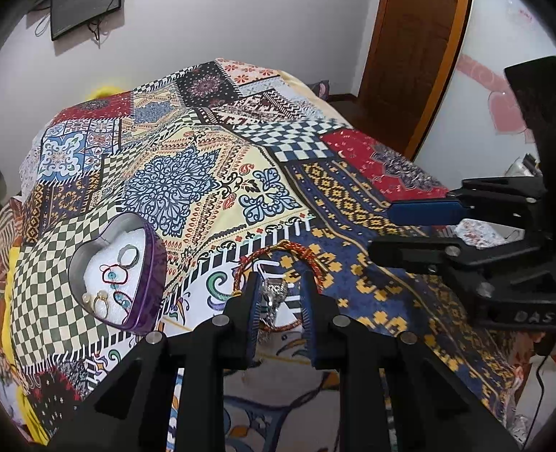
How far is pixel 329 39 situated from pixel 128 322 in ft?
6.47

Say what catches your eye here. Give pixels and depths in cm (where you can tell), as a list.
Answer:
- silver trinket (273,297): 13.7 cm
- red-and-gold cord bracelet (281,247)
- bed (217,178): 20.3 cm
- heart-shaped tin (119,275): 14.4 cm

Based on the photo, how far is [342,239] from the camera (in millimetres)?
170

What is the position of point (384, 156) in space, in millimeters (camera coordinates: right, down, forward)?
(145, -94, 266)

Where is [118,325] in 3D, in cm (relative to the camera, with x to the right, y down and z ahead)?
(-11.4, 7.1, 11.6)

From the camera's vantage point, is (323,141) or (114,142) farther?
(114,142)

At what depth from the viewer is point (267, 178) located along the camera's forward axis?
200 millimetres

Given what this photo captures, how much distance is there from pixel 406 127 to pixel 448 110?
789 millimetres

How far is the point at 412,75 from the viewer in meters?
1.17

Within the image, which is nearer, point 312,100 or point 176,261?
point 176,261

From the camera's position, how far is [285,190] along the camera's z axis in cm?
20.0

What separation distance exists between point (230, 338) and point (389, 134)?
198.2 cm

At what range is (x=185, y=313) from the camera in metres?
0.13

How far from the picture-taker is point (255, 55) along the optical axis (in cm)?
113.1

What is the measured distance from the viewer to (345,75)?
1639 mm

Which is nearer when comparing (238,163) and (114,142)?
(238,163)

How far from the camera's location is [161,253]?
169mm

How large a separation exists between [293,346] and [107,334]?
16.5 centimetres
